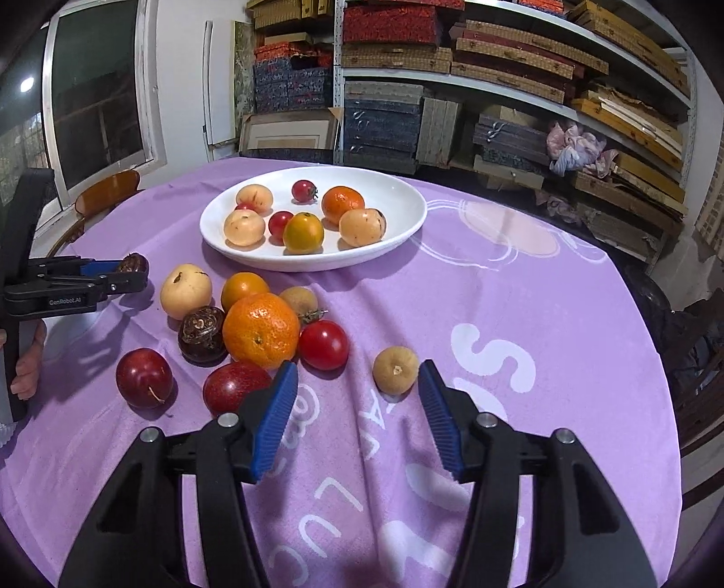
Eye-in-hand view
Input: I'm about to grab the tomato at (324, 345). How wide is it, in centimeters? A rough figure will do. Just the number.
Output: 3
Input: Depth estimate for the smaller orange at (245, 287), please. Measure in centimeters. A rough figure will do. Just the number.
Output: 18
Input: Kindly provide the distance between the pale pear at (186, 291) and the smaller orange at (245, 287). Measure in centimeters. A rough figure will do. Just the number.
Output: 5
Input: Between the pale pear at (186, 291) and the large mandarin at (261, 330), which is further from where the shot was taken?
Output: pale pear
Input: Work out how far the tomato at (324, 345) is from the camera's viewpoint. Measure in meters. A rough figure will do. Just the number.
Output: 0.16
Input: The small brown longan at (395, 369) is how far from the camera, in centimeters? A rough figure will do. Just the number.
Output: 15
